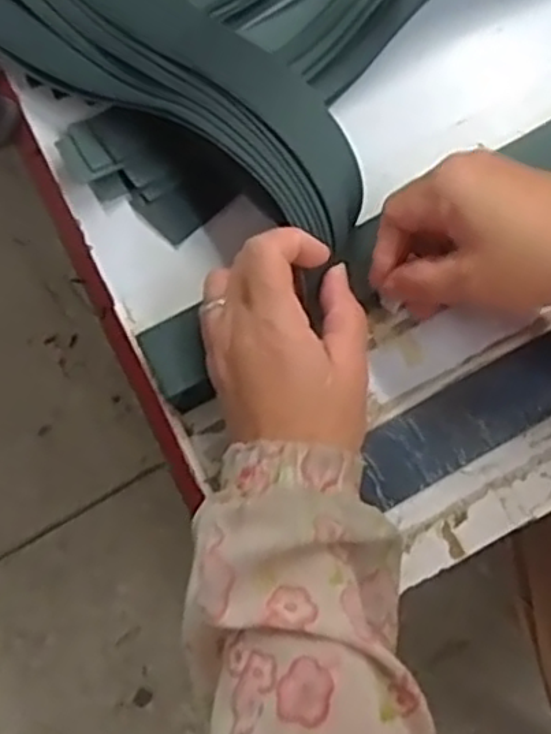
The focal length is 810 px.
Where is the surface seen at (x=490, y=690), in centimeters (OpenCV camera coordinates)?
(27.3, 40.1, 106.3)

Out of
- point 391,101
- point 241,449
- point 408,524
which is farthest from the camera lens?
point 391,101

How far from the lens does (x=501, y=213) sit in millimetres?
334

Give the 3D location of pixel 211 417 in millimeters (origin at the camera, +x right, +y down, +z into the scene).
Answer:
(-33, 25, 442)

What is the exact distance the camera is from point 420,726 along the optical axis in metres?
0.358

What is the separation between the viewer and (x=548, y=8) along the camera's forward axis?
1.487 feet

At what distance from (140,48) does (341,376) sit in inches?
9.35

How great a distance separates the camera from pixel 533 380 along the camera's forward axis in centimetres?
42.3

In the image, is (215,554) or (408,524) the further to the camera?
(408,524)

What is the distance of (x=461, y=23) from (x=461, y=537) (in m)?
0.294

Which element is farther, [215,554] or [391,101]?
[391,101]

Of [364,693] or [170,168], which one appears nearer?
[364,693]

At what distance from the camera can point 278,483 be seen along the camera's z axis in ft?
1.173

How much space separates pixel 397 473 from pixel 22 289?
947mm

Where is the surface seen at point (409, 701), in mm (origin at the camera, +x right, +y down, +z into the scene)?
(58, 139, 359)

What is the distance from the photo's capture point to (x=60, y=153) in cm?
46.9

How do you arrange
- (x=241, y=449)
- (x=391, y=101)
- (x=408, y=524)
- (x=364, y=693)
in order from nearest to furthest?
1. (x=364, y=693)
2. (x=241, y=449)
3. (x=408, y=524)
4. (x=391, y=101)

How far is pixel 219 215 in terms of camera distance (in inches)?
18.19

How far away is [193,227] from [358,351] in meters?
0.139

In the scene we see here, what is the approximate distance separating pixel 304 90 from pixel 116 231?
0.137 metres

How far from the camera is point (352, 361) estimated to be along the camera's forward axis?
1.243ft

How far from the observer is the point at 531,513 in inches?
16.18

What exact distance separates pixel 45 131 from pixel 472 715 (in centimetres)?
90.1
